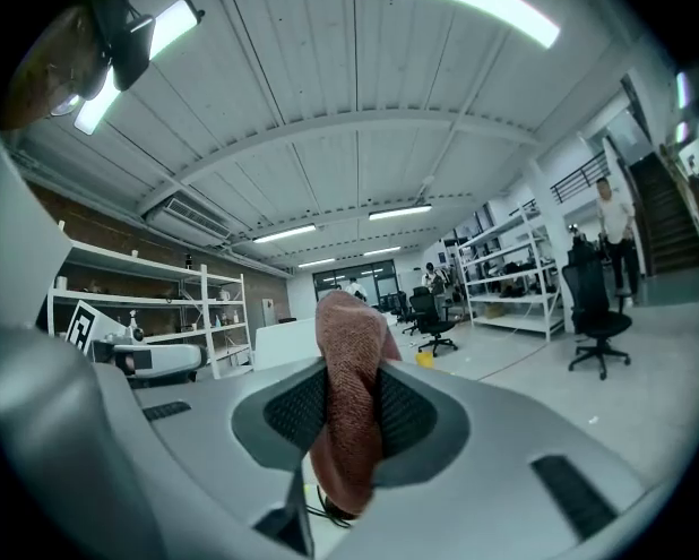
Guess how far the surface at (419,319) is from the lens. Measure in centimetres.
287.1

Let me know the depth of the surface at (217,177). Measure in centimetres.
176.5

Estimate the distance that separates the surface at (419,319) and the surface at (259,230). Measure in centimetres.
376.3

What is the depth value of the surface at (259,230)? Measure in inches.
137.2

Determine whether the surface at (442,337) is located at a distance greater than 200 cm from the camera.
yes

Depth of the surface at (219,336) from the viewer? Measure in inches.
114.7

